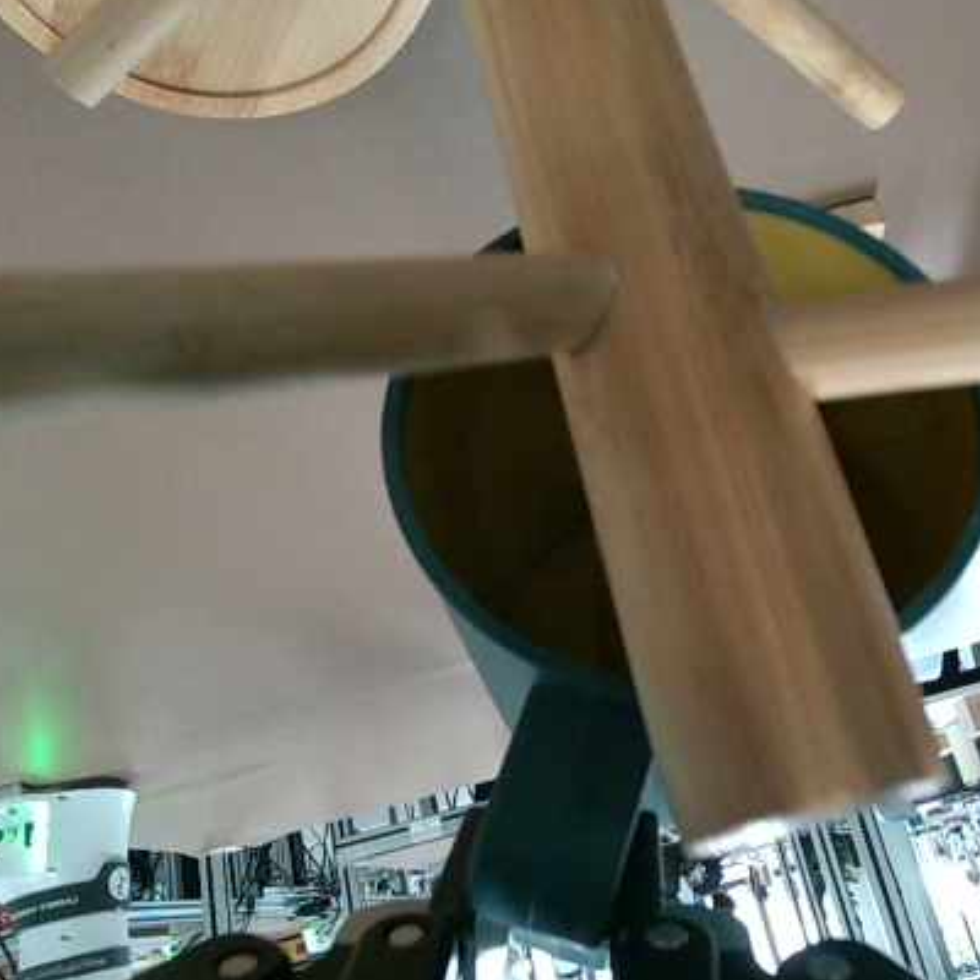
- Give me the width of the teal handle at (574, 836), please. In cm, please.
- About 1.9 centimetres.
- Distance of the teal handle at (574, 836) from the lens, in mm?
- About 121 millimetres.
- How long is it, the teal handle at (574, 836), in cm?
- About 3.1 centimetres.
